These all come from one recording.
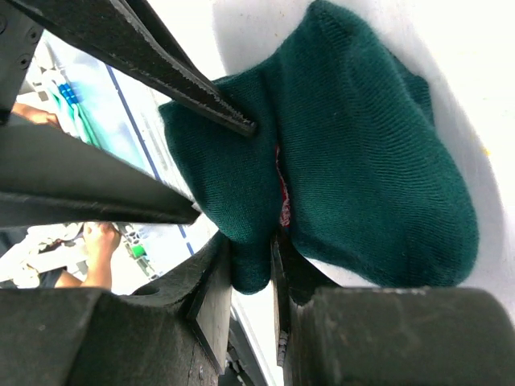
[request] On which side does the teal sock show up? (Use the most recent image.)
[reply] right
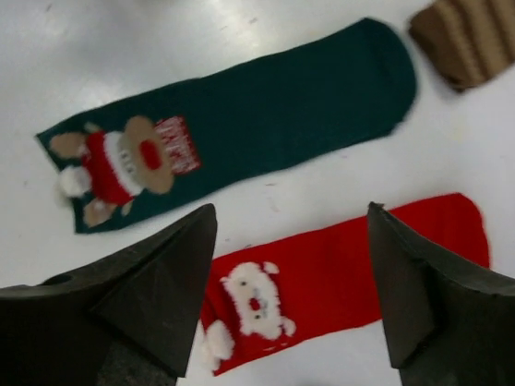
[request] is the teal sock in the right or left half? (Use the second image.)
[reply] left
